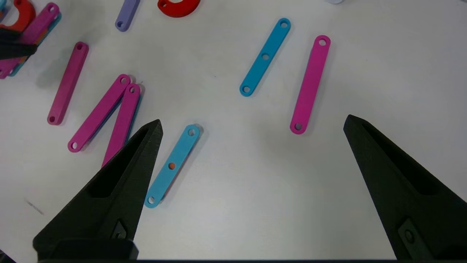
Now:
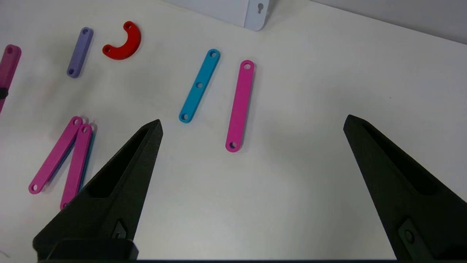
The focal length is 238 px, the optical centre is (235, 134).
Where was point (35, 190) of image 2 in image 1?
[75, 149]
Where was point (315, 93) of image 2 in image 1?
[392, 81]
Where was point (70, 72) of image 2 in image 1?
[118, 24]
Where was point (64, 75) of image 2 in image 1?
[112, 27]
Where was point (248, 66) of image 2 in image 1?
[323, 42]
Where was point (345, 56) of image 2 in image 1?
[432, 44]
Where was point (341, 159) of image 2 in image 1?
[414, 156]
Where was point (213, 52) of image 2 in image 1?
[284, 21]
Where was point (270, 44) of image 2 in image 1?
[348, 20]
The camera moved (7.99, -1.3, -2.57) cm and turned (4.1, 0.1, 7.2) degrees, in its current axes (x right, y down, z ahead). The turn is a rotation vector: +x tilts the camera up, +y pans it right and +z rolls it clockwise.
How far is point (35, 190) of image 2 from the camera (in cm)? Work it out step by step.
Match in image 1: (75, 149)
Lens distortion: small
Without the rotation = (75, 149) rotated by (-4.1, -0.1, -7.2) degrees = (77, 186)
Shift in x = 77 − 35 = 42 px
Pixels from centre = 77 − 235 = -158 px
Depth = (focal length × move right − pixels from centre × move ahead) ÷ shift = (238 × 7.99 − (-158) × (-2.57)) ÷ 42 = (1901.62 − 406.06) ÷ 42 = 1495.56 ÷ 42 = 35.6 cm
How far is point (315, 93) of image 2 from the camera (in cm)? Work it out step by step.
Match in image 1: (392, 81)
Lens distortion: small
Without the rotation = (392, 81) rotated by (-4.1, -0.1, -7.2) degrees = (382, 80)
Shift in x = 382 − 315 = 67 px
Pixels from centre = 382 − 235 = 147 px
Depth = (focal length × move right − pixels from centre × move ahead) ÷ shift = (238 × 7.99 − 147 × (-2.57)) ÷ 67 = (1901.62 − (-377.79)) ÷ 67 = 2279.41 ÷ 67 = 34.0 cm
